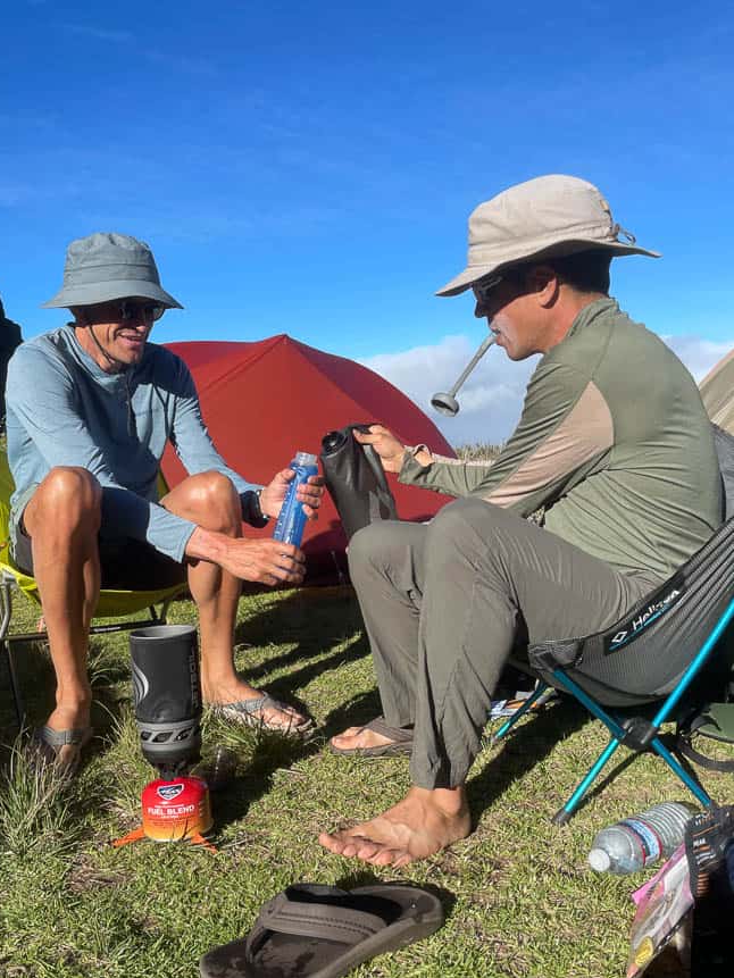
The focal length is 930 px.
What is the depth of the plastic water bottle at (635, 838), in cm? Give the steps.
Endpoints: (587, 861), (696, 813)
Actual size ≈ 27.2 cm
Size in pixels = sqrt((696 - 587)^2 + (861 - 813)^2) = 119 px
Depth = focal length * actual size / size in pixels = 930 * 27.2 / 119 = 212.6 cm
